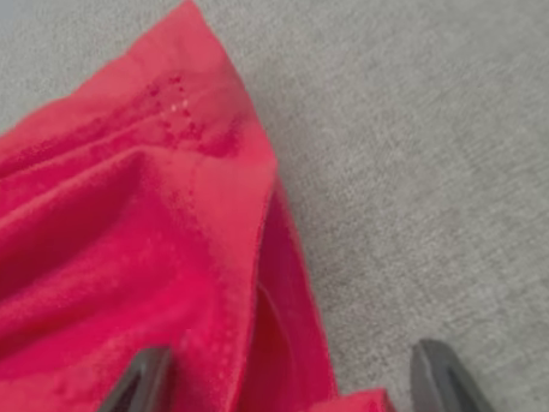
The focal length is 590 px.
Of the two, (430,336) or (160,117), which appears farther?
(160,117)

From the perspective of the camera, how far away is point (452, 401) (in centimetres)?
8.3

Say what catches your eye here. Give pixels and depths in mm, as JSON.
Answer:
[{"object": "garment", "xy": [58, 225], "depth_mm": 118}]

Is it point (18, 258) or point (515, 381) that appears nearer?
point (515, 381)

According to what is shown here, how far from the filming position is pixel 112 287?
11.7 cm

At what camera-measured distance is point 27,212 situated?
117mm

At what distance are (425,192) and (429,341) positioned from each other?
1.27 inches

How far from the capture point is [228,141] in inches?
4.73

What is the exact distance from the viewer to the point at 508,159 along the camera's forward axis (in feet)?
0.364

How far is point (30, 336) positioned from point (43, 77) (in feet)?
0.425

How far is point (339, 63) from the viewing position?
14.6cm

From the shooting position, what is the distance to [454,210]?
0.111m

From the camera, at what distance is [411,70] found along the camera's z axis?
0.439ft

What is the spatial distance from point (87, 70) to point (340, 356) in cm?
14.5

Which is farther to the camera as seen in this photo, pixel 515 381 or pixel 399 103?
pixel 399 103

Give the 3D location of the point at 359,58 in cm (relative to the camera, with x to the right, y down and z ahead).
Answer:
(2.0, -3.5, 14.4)

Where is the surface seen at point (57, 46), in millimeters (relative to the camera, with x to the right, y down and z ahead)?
(-84, -61, 233)

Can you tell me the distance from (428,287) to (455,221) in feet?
0.045
